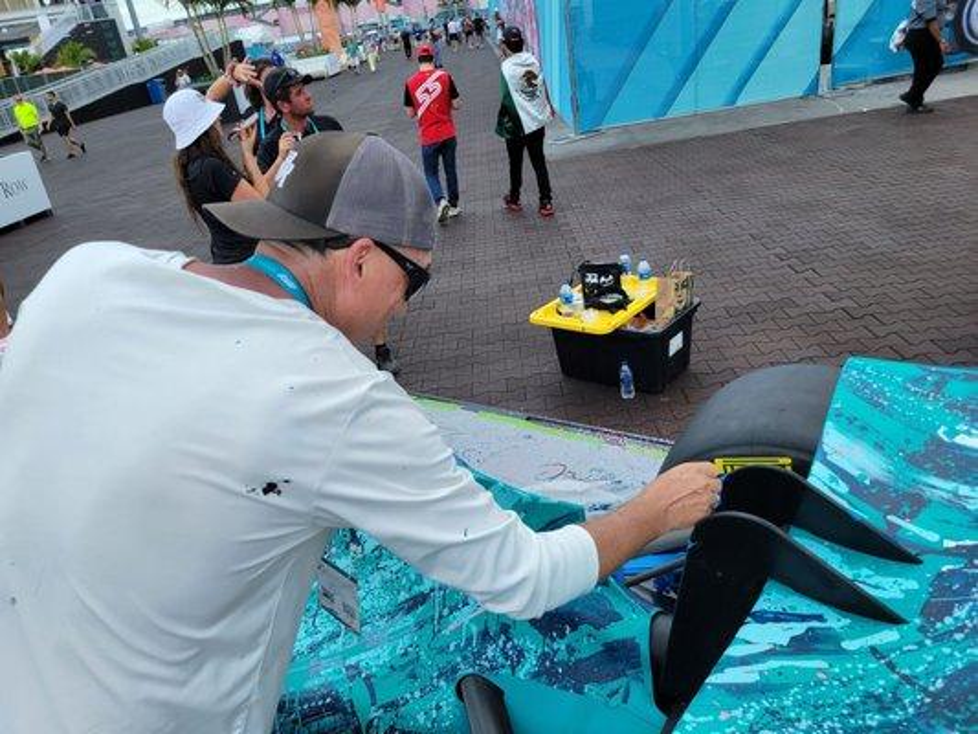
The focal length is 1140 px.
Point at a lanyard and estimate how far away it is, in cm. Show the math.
Position in the image: (279, 276)
Endpoints: (252, 255), (311, 301)
Span in the image = sqrt((311 - 252)^2 + (301 - 255)^2) = 75 px
Real span: about 9.1 cm
Distance = focal length * real span / span in the image = 1140 * 9.1 / 75 = 138.3 cm
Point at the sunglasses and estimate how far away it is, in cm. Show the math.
Position in the image: (408, 270)
Endpoints: (377, 241), (421, 289)
Span in the image = sqrt((421 - 377)^2 + (289 - 241)^2) = 65 px
Real span: about 8.2 cm
Distance = focal length * real span / span in the image = 1140 * 8.2 / 65 = 143.8 cm
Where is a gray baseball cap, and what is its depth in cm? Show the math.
Position in the image: (340, 195)
Endpoints: (204, 206), (426, 189)
Span in the image = sqrt((426 - 204)^2 + (206 - 189)^2) = 223 px
Real span: about 27.4 cm
Distance = focal length * real span / span in the image = 1140 * 27.4 / 223 = 140.1 cm
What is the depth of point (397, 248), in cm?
141.6
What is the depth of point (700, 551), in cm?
141.4
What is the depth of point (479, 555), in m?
1.34
